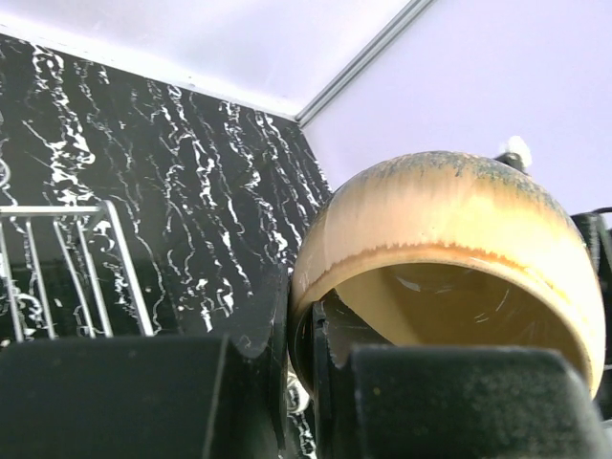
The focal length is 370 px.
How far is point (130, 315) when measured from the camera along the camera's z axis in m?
0.45

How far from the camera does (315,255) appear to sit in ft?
0.37

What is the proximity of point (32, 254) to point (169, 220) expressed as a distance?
0.19 m

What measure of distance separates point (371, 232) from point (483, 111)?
2.614ft

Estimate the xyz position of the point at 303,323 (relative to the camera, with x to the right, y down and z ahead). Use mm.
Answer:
(-1, 27, 112)

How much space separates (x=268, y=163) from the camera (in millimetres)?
821

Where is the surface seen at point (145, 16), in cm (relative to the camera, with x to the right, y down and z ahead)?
(-27.2, -36.4, 62.0)

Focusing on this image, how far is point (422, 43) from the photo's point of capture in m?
0.85

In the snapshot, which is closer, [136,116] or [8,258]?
[8,258]

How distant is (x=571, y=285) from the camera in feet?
0.31

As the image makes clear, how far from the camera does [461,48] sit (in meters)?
0.79

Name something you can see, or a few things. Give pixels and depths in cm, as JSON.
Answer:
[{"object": "cup", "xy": [449, 220], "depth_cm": 9.5}]

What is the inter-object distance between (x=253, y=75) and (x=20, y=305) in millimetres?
660

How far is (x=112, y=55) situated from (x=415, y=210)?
726mm

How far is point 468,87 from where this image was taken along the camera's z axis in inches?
30.99

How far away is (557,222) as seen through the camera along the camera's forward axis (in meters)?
0.10

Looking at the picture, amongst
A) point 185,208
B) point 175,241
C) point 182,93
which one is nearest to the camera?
point 175,241

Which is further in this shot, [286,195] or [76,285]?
[286,195]
